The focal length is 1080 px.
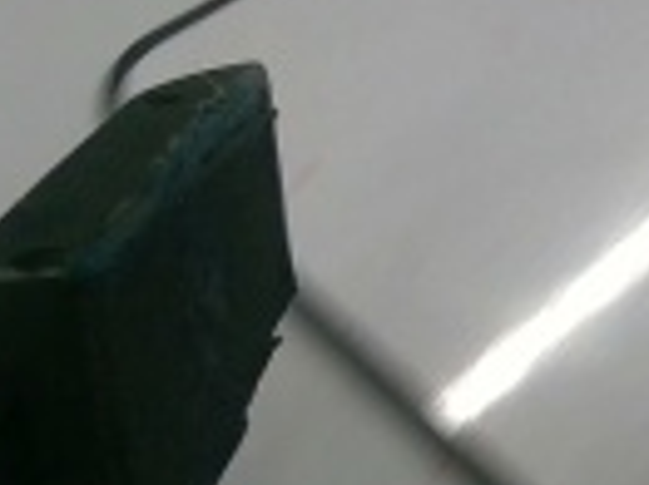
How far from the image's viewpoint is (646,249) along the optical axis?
174mm

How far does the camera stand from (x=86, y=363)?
78mm

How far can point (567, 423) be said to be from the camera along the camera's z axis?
0.158 m

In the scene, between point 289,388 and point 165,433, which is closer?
point 165,433

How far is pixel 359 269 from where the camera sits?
18.1cm

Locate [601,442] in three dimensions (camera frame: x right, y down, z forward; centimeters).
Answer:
(4.1, 3.0, 15.5)

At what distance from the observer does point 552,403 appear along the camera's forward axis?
160mm

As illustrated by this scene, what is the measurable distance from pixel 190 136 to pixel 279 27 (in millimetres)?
127

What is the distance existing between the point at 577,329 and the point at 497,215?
0.087 feet

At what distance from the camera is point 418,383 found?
16.6cm

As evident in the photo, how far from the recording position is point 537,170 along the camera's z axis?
18.7 cm

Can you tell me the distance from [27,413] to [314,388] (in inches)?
3.67

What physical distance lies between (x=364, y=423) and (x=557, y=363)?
31mm

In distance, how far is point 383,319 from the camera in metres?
0.174

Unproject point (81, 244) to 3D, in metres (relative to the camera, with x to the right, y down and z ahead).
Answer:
(-0.016, 0.000, 0.080)

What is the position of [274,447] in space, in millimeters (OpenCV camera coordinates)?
(-6, 31, 167)

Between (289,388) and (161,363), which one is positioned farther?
(289,388)

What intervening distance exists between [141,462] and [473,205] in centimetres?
11.1

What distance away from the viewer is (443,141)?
7.66 inches

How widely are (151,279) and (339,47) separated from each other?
0.136 meters
